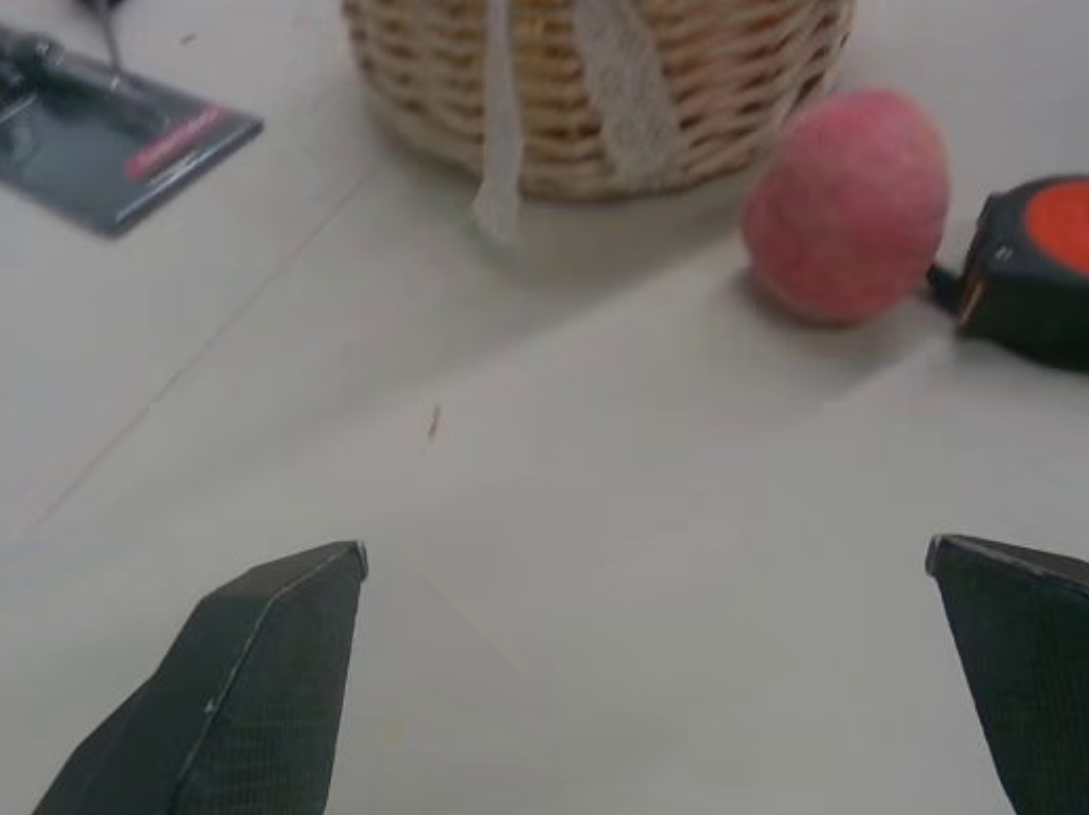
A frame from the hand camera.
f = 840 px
the peach located at <847, 203> observed depth	24cm
estimated width of the peach located at <847, 203>	6cm
